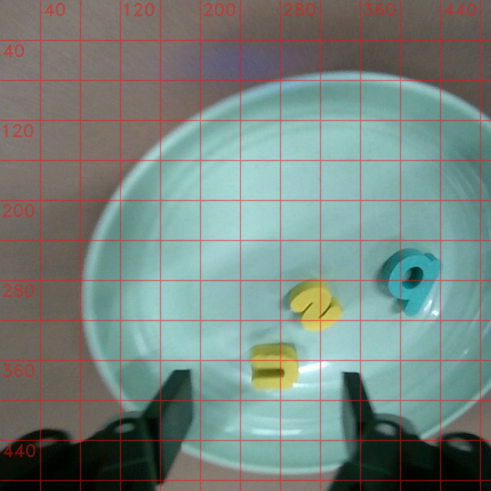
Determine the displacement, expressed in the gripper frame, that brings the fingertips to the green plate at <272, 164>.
right 0.1 inches, up 3.7 inches, forward 0.2 inches
